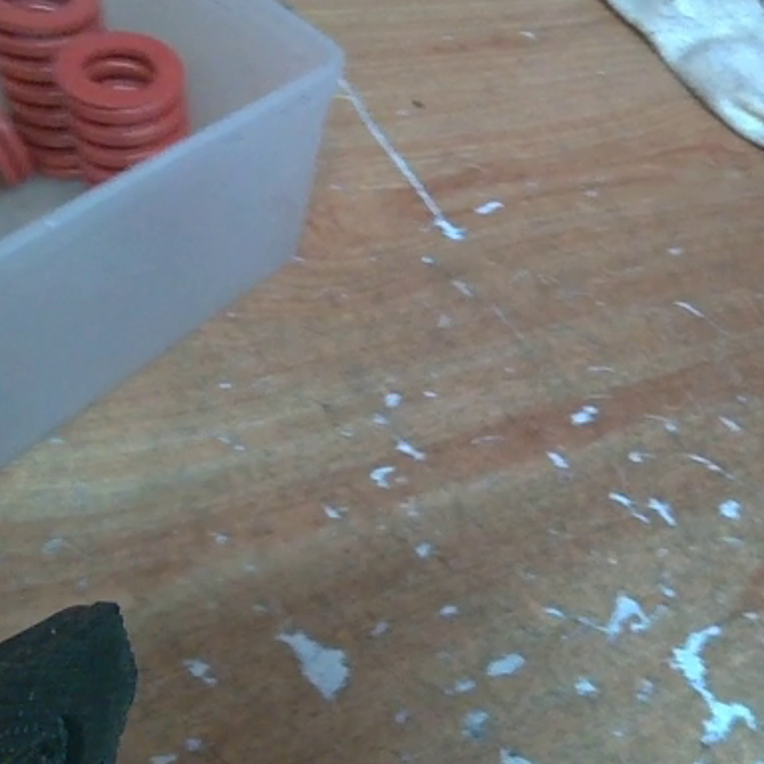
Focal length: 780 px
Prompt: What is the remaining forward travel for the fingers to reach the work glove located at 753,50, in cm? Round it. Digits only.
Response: 31

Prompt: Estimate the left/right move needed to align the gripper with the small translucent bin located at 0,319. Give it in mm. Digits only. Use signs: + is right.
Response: -94

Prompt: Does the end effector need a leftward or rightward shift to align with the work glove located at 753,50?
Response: right

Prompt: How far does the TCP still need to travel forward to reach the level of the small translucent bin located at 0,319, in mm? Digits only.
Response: 62

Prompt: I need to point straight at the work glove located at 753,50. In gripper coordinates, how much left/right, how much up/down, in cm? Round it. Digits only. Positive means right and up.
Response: 11, 5

